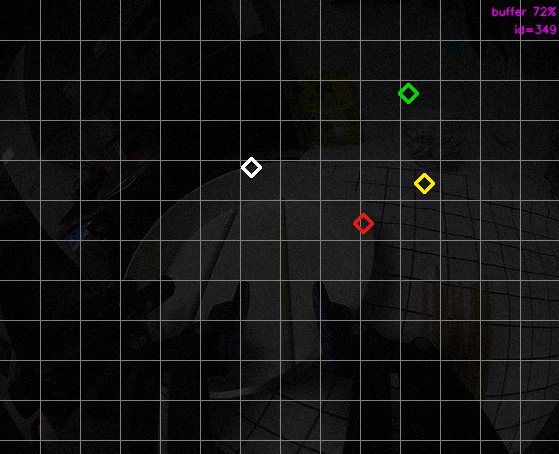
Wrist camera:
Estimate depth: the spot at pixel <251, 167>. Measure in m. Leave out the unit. 0.296
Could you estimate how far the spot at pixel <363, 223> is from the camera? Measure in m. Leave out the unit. 0.173
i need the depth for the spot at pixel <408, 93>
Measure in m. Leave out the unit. 0.307
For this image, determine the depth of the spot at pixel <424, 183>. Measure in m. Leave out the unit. 0.272
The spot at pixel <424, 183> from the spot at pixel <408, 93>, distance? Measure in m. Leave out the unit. 0.219
